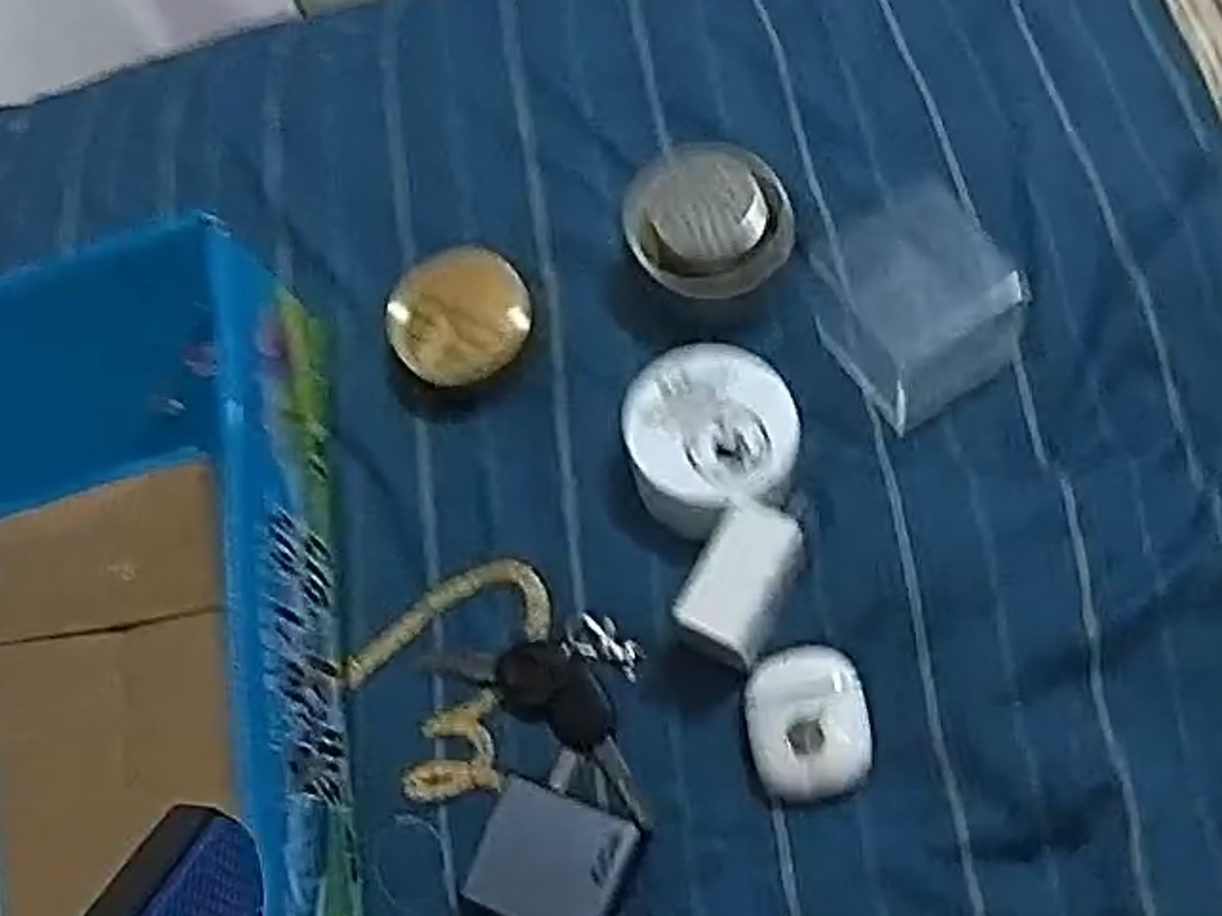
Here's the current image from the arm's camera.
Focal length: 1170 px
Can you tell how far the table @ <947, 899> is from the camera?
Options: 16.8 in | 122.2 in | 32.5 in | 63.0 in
16.8 in
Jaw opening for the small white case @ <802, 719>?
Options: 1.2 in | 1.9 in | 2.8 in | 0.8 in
1.9 in
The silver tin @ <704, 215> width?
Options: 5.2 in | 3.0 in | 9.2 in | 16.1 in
3.0 in
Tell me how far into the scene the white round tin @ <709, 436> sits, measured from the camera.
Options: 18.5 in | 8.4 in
18.5 in
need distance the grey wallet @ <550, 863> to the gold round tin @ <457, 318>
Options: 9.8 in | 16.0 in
9.8 in
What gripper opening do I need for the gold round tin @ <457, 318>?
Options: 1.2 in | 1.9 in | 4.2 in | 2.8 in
2.8 in
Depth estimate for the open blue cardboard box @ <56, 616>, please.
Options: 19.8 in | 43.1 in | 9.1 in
19.8 in
